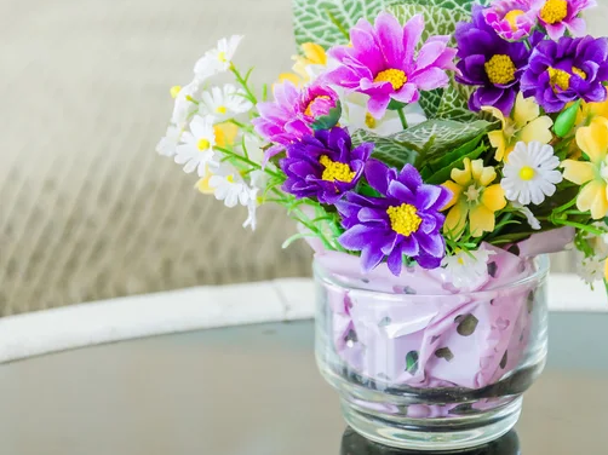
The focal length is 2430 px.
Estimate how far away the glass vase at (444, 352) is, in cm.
86.9
